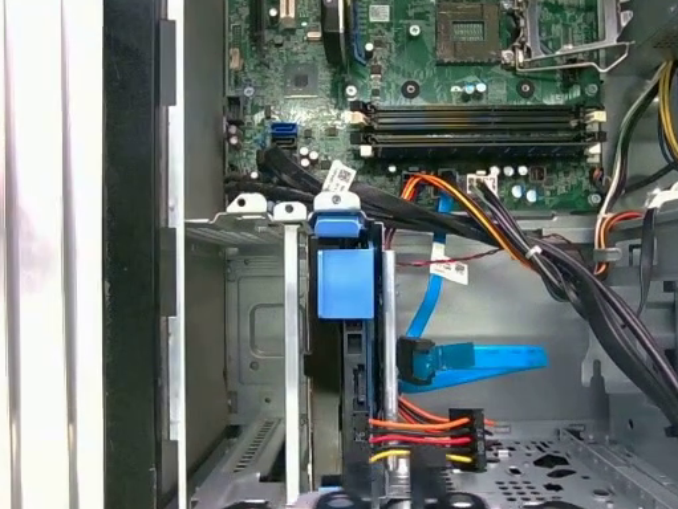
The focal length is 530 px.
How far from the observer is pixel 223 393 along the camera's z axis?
1.110ft

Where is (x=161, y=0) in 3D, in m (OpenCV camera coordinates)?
(-0.064, -0.091, 0.192)

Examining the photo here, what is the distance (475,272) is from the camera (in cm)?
35.4

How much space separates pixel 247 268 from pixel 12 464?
0.211m

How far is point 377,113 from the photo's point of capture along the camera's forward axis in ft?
1.095

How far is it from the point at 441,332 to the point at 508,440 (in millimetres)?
82

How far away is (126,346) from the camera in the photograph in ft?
0.603

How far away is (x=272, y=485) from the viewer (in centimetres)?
22.8

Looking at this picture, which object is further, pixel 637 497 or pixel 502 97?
pixel 502 97

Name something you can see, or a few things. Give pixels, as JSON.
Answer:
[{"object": "blue flat cable", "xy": [467, 363]}]

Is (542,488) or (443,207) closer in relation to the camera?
(542,488)

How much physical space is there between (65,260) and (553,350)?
33.9cm

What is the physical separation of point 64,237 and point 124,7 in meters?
0.225

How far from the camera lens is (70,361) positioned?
1.195 feet

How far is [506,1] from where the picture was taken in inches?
13.47

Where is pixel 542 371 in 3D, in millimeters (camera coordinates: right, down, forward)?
(137, 79, 348)

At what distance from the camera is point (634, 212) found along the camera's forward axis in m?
0.306

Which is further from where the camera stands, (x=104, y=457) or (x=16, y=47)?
(x=16, y=47)
